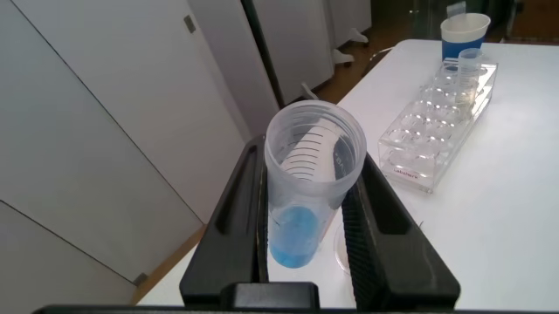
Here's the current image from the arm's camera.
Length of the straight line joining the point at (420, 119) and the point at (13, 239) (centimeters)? ~116.0 cm.
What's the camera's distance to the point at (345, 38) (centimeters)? ~216.0 cm.
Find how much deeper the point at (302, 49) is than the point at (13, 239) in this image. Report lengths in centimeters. ~80.7 cm.
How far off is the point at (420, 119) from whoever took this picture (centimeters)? ~42.3 cm.
